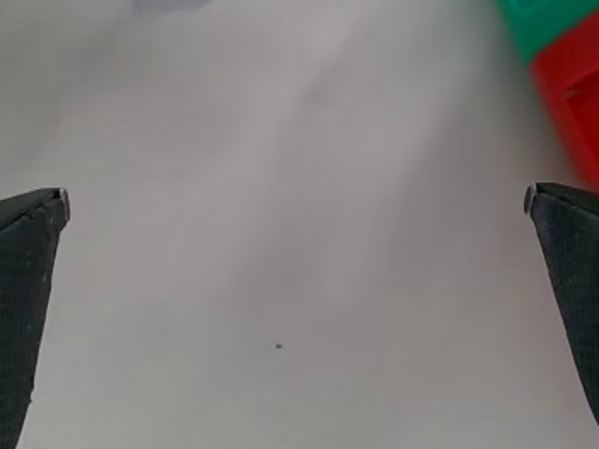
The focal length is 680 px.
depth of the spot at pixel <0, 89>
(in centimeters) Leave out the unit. 22.8
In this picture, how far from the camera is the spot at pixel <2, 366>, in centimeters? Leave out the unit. 7.6
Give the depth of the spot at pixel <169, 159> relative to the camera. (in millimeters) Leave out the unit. 217
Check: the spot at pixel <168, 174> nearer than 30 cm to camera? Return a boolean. true
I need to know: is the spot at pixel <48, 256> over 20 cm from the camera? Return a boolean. false
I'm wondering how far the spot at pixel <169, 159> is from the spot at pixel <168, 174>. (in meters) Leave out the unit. 0.006
